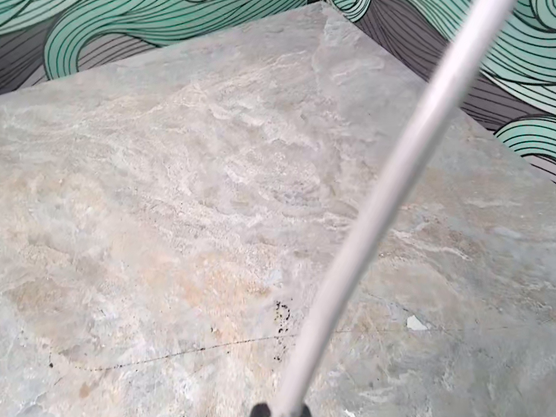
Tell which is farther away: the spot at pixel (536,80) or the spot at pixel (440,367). Of the spot at pixel (536,80) and the spot at pixel (440,367), the more remote from the camera is the spot at pixel (536,80).
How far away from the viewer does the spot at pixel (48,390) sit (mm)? Measured from the camera, the spot at pixel (48,390) is 368 mm away.
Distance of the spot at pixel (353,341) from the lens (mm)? The depth of the spot at pixel (353,341) is 414 mm.
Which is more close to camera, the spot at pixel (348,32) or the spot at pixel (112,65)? For the spot at pixel (348,32) versus the spot at pixel (112,65), closer to the camera is the spot at pixel (112,65).
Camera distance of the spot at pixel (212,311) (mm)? The spot at pixel (212,311) is at a depth of 421 mm.
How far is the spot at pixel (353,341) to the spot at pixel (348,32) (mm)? In the real scene, the spot at pixel (353,341) and the spot at pixel (348,32) are separated by 551 mm, point to point.
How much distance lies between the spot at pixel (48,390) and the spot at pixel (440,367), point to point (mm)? As the crow flies, the spot at pixel (48,390) to the spot at pixel (440,367) is 366 mm.
